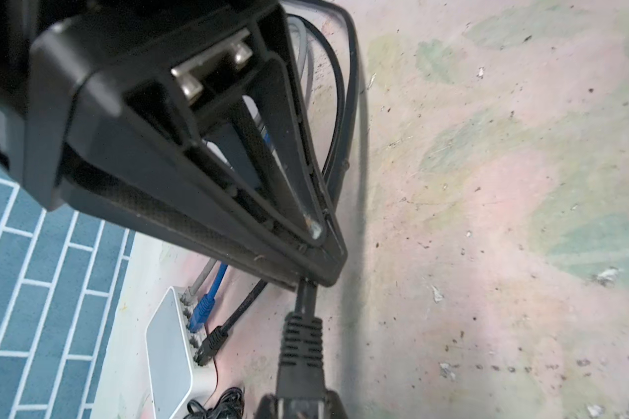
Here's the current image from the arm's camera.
Of the black lead at (216, 338) and the white switch at (169, 363), the object farther from the gripper's fingertips is the white switch.
For the blue lead at (206, 308) to be centred across the width of the image, it must move to the right.
